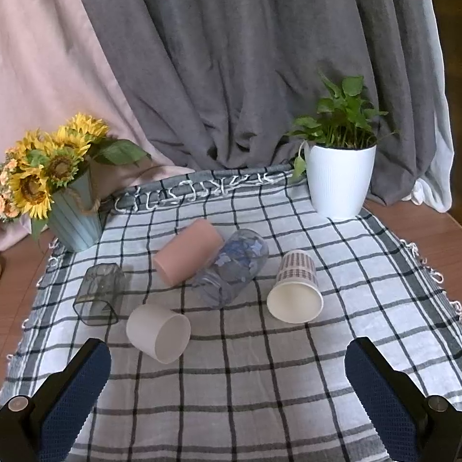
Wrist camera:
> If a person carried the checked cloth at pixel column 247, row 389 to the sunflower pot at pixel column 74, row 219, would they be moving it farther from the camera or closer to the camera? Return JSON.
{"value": "farther"}
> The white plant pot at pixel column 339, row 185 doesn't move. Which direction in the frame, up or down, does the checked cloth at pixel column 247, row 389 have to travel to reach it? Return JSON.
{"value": "up"}
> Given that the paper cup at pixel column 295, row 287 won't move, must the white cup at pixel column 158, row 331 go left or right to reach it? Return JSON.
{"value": "right"}
